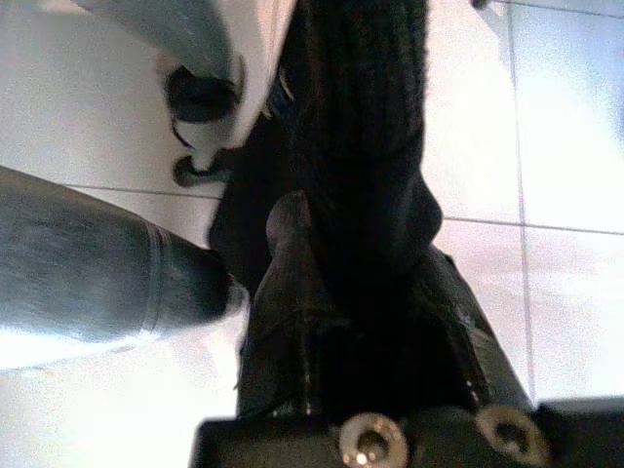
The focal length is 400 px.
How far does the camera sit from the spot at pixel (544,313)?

74.5 centimeters.

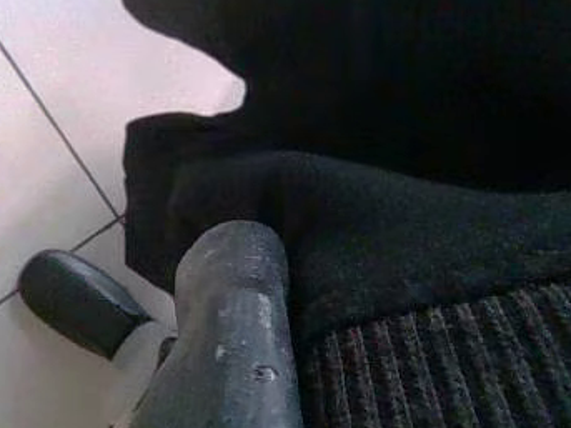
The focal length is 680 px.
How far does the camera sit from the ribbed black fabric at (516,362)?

6.3 centimeters.

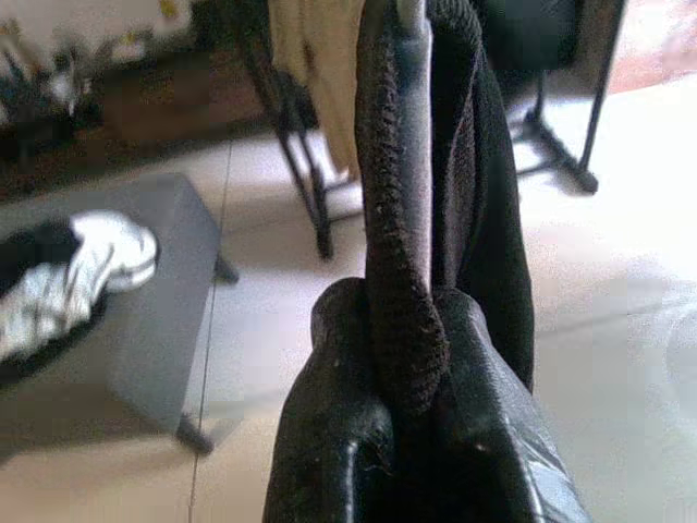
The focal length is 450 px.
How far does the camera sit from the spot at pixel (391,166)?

6.7 centimeters.

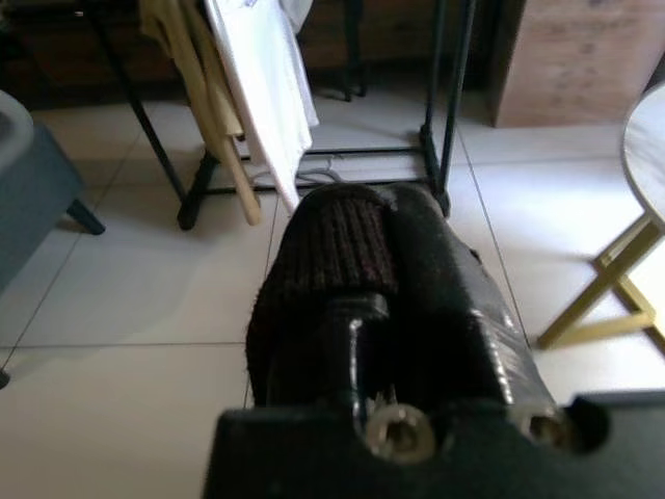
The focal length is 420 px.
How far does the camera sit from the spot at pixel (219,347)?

86.4 centimeters.

